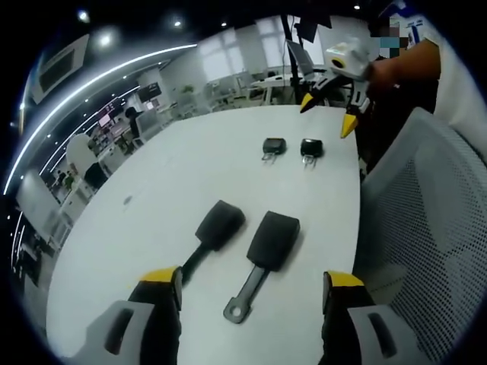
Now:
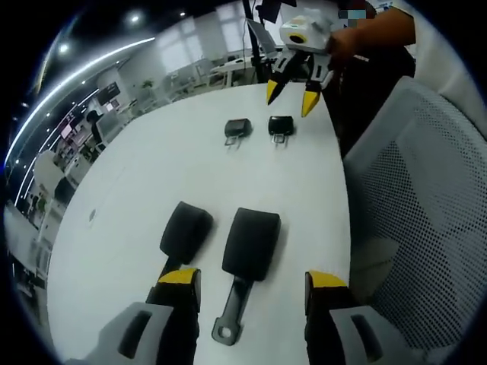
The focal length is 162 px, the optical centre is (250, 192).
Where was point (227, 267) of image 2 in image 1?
[250, 256]
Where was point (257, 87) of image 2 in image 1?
[295, 108]
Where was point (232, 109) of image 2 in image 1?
[270, 127]
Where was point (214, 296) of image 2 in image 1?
[234, 279]
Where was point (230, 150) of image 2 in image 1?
[265, 164]
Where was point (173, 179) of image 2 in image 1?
[213, 181]
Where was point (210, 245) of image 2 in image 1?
[239, 237]
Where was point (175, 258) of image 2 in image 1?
[207, 244]
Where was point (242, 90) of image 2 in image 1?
[281, 110]
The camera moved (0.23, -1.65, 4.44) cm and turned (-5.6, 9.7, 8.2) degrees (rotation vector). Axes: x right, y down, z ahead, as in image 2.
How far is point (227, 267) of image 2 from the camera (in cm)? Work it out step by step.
Match in image 1: (250, 256)
Lens distortion: too large to triangulate
Depth by eye ≈ 15.4 cm
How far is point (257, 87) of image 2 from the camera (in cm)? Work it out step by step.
Match in image 1: (295, 108)
Lens distortion: too large to triangulate
Depth by eye ≈ 52.0 cm
